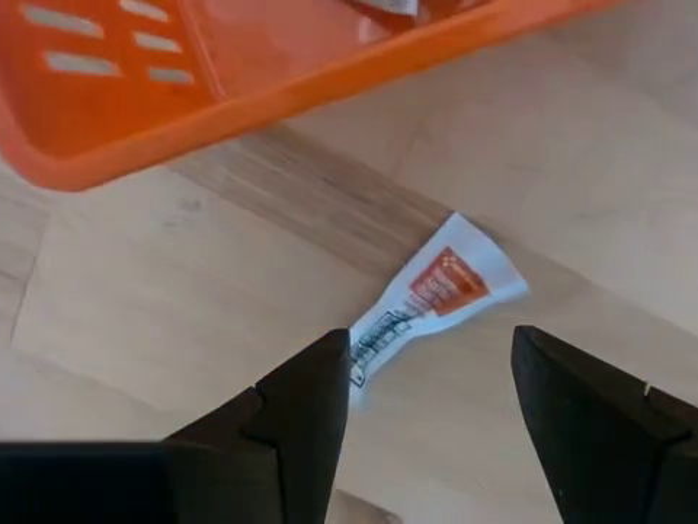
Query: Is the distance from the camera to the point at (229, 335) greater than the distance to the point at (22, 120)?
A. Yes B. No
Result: A
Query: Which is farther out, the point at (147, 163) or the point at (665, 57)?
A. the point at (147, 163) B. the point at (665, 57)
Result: B
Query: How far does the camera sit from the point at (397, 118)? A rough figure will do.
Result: 5 inches
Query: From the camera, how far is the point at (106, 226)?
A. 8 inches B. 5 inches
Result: B
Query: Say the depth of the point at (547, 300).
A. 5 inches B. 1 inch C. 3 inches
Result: A
